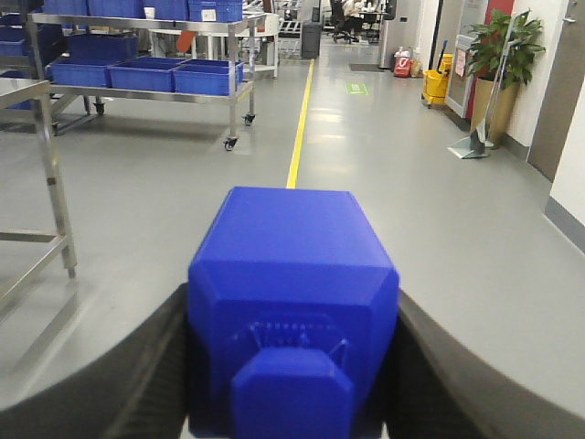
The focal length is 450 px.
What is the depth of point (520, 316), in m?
1.737
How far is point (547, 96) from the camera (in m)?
3.095
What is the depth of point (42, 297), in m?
1.718
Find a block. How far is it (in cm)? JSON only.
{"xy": [292, 246], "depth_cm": 10.7}
